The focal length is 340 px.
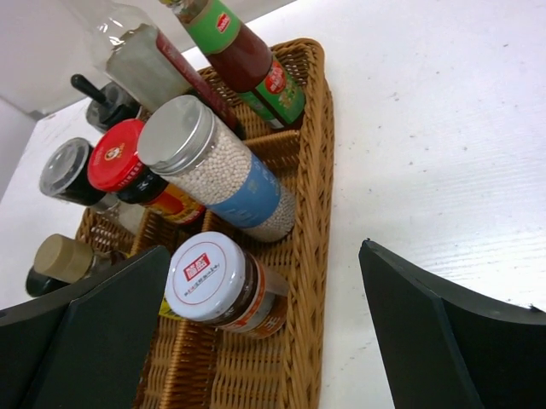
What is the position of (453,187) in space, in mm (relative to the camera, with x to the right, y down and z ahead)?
(150, -16, 280)

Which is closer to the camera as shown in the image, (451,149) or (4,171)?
(451,149)

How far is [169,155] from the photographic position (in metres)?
0.212

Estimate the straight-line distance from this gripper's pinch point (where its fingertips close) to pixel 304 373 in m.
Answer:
0.114

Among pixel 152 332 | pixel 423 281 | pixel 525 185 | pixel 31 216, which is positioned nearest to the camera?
pixel 423 281

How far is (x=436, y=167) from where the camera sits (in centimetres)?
29.3

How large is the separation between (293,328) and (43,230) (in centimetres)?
51.0

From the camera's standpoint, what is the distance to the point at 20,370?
2.48 inches

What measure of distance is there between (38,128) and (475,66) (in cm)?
83.6

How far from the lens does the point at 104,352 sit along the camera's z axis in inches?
3.66

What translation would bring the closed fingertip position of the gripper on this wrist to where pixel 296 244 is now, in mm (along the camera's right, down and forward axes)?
(22, 9, 104)

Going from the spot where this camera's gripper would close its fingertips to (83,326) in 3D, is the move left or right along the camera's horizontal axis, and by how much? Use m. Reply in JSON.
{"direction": "left", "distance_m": 0.043}

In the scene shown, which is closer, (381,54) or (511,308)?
(511,308)

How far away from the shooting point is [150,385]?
0.321m

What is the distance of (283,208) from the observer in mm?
301

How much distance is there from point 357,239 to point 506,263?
0.112 meters

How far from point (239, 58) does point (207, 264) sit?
17.6cm

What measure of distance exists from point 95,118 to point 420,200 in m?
0.352

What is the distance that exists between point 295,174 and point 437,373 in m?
0.283

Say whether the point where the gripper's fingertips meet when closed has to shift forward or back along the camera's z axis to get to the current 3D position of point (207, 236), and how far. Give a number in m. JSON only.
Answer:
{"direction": "forward", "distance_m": 0.091}

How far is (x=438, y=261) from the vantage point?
261 millimetres

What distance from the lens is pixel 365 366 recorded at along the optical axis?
252mm

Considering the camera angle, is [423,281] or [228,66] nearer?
[423,281]

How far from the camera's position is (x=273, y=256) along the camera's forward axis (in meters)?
0.323

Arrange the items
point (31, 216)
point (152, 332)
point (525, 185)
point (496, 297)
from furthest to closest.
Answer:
point (31, 216), point (525, 185), point (496, 297), point (152, 332)

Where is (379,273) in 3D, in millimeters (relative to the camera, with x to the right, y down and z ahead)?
(38, 24, 122)

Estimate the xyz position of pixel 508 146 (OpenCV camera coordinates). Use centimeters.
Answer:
(19.3, -5.1, 27.4)
